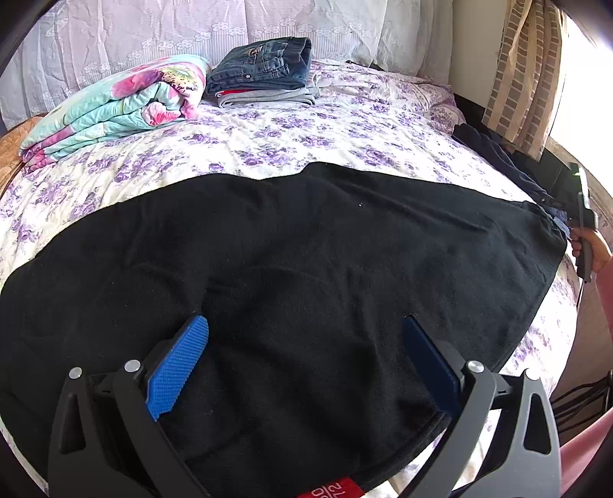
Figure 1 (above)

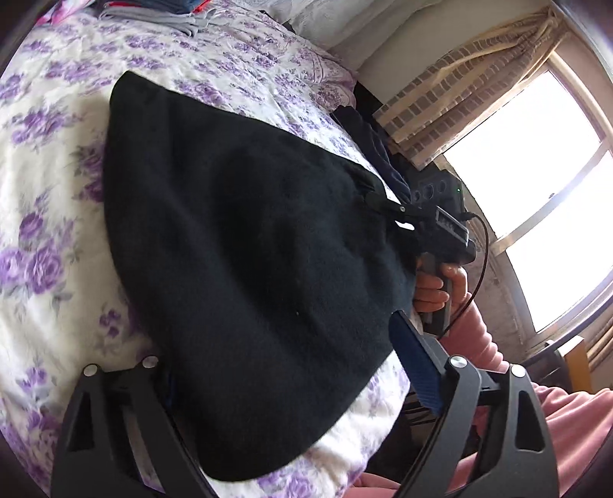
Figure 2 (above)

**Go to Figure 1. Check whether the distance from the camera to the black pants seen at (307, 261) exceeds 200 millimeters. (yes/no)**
no

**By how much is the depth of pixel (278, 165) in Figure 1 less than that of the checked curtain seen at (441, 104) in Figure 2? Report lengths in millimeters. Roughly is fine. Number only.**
367

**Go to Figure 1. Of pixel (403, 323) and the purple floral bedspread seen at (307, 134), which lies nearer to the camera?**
pixel (403, 323)

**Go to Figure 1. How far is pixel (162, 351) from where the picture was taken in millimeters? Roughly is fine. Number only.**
71

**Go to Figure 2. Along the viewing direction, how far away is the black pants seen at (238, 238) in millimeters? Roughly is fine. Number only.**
118

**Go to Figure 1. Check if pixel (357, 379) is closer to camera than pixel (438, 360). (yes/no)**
no

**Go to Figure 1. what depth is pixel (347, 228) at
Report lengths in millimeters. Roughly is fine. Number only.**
177

